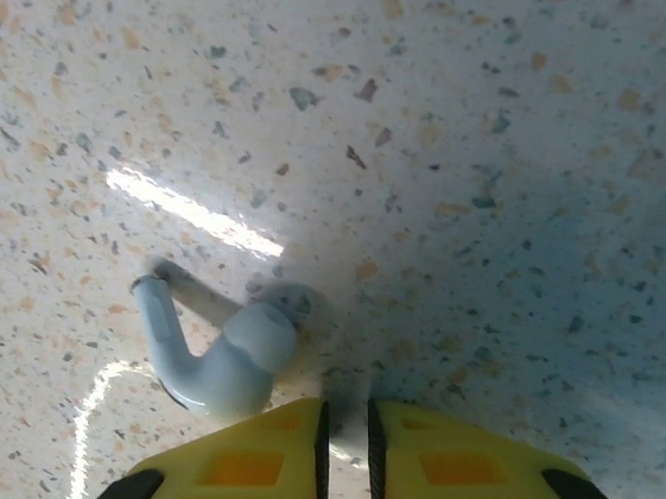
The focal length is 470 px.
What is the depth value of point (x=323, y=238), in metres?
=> 0.079 metres
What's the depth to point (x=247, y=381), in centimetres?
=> 8.0 centimetres
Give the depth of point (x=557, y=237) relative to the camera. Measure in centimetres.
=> 7.1 centimetres
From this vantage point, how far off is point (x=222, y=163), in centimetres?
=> 7.7 centimetres
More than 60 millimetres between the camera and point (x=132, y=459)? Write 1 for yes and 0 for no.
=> 1
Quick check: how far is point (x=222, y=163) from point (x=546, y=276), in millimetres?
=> 56 millimetres
